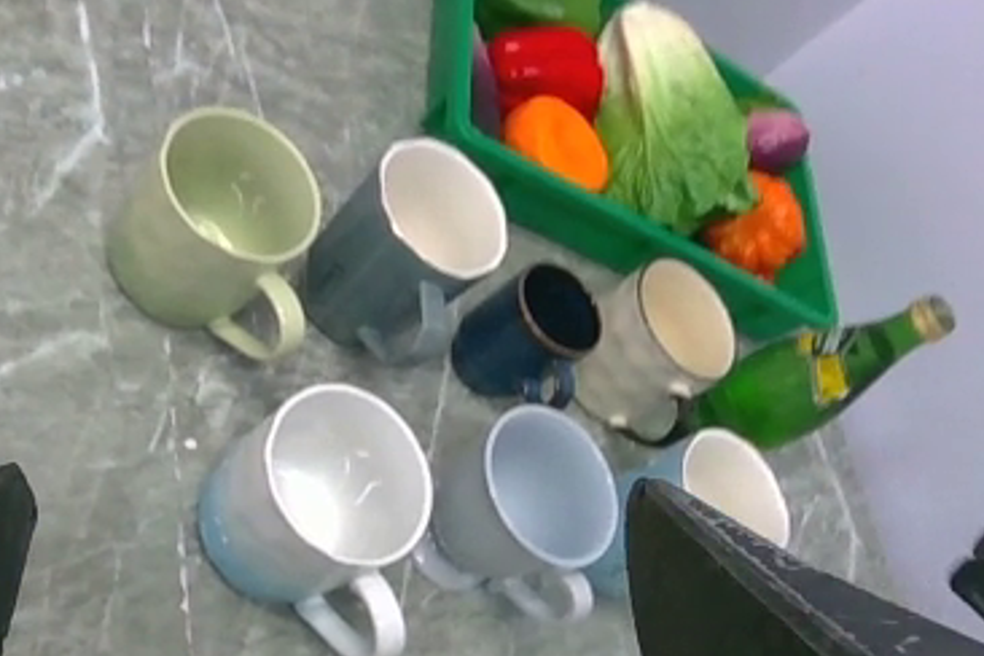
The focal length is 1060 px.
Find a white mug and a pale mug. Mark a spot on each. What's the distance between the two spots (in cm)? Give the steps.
White mug: at (668, 345), depth ≈ 65.3 cm
Pale mug: at (713, 466), depth ≈ 61.0 cm
Gap in the image plane ≈ 7.3 cm
Depth gap = 65.3 - 61.0 = 4.3 cm
Distance = √(gap in the image plane² + depth gap²) = √(7.3² + 4.3²) = 8.5 cm
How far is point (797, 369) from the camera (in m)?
0.698
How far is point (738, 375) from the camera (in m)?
0.740
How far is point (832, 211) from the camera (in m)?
0.960
